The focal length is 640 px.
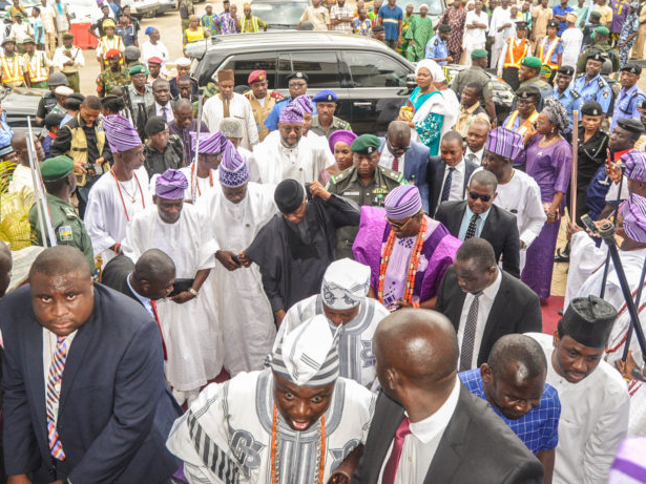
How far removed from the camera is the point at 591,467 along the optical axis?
10.7ft

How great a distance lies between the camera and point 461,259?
12.3 feet

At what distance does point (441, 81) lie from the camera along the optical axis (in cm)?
792

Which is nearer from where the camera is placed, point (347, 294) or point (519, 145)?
point (347, 294)

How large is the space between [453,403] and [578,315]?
115cm

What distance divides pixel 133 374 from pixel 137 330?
19cm

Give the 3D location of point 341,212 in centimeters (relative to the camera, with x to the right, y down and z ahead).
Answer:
(15, -23, 497)

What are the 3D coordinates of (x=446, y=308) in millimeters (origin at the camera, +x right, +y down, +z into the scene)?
(779, 417, 4064)

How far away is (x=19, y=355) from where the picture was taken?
9.15 feet

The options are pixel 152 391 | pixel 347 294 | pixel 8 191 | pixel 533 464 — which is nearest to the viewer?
pixel 533 464

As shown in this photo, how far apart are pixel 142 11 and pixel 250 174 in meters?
19.9

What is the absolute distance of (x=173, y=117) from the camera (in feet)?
27.2

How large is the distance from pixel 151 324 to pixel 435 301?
2.14 m

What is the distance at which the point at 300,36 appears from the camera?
10.1 metres

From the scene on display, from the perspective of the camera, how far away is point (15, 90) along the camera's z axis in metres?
10.7

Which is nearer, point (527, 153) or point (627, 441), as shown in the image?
point (627, 441)

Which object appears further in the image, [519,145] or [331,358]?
[519,145]

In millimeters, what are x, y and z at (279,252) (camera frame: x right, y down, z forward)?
(-324, 79, 4797)

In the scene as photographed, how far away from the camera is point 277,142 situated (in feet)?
21.0

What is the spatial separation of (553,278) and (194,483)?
573 cm

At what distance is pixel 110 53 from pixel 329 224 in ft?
21.8

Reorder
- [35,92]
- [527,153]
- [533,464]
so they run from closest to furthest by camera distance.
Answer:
[533,464], [527,153], [35,92]

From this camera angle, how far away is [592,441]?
10.6 feet
